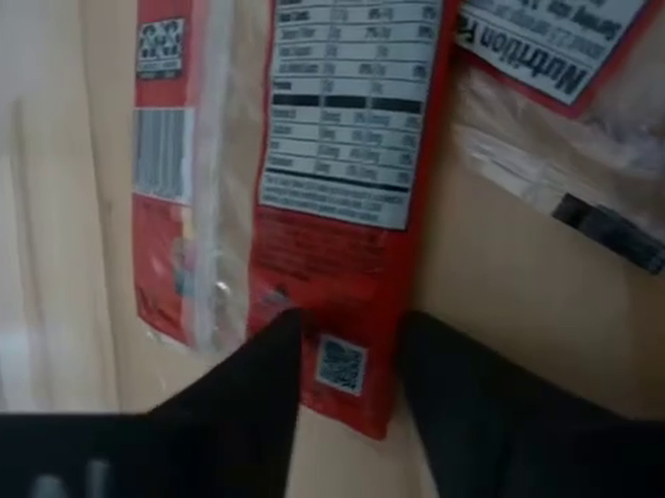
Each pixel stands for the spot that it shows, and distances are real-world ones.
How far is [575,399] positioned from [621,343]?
2.1 cm

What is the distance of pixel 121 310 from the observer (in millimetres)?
162

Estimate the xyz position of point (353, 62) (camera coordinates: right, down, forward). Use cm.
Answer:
(0.4, -3.9, 9.3)

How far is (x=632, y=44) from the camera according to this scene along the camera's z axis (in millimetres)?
71

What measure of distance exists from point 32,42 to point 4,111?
1.57 inches

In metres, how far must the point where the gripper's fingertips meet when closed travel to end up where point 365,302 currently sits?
0.015

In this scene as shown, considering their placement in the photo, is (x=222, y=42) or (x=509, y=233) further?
(x=222, y=42)

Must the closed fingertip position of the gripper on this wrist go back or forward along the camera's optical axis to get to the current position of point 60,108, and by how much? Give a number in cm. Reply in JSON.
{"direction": "forward", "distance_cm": 7.0}

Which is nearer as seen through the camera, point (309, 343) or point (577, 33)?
point (577, 33)

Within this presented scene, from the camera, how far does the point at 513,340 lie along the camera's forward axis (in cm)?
8.8

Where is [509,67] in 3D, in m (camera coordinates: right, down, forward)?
(0.032, -0.033, 0.082)

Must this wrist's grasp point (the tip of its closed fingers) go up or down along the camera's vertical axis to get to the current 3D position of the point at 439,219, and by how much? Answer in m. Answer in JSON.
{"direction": "up", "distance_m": 0.026}

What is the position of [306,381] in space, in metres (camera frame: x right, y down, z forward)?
(-0.006, 0.032, 0.107)

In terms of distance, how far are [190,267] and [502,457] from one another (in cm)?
9.4

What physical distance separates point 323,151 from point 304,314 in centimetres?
3.8

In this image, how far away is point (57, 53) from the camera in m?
0.179

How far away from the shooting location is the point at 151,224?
13.5 centimetres

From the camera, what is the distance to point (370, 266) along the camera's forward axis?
9.6 cm

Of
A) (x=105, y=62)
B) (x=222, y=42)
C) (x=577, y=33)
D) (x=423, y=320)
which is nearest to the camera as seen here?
(x=577, y=33)

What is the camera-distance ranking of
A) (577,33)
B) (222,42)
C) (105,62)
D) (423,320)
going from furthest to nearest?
(105,62)
(222,42)
(423,320)
(577,33)

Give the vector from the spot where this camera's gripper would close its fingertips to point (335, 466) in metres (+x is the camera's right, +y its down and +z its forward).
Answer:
(-0.005, 0.036, 0.004)

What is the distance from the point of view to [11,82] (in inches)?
8.03

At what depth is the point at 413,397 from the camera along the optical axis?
3.68 inches

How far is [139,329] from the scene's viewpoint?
15.6 cm

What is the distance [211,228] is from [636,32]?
0.099 meters

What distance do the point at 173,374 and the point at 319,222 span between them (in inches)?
3.25

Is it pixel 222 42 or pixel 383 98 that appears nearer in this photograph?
pixel 383 98
